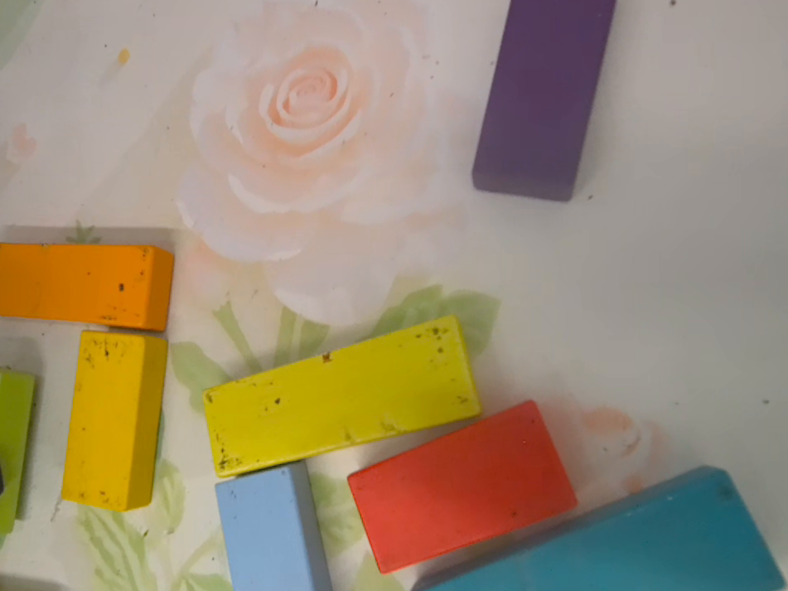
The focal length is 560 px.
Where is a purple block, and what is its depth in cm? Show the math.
Pixel: (547, 81)
Edge pixels: (496, 65), (597, 88)
Size in pixels = √((597 - 496)² + (88 - 65)²) = 104 px
Real size ≈ 2.9 cm
Distance from the camera = focal length · real size / size in pixels = 560 · 2.9 / 104 = 15.6 cm
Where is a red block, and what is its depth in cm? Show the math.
Pixel: (458, 486)
Edge pixels: (363, 525), (558, 453)
Size in pixels = √((558 - 363)² + (525 - 453)²) = 208 px
Real size ≈ 5.9 cm
Distance from the camera = focal length · real size / size in pixels = 560 · 5.9 / 208 = 15.9 cm
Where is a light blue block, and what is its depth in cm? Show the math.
Pixel: (277, 570)
Edge pixels: (232, 584), (328, 566)
Size in pixels = √((328 - 232)² + (584 - 566)²) = 98 px
Real size ≈ 3.2 cm
Distance from the camera = focal length · real size / size in pixels = 560 · 3.2 / 98 = 18.3 cm
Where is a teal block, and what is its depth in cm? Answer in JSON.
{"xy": [597, 574], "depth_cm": 14.8}
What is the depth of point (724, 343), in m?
0.154
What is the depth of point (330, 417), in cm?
17.5
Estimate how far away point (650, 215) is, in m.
0.162
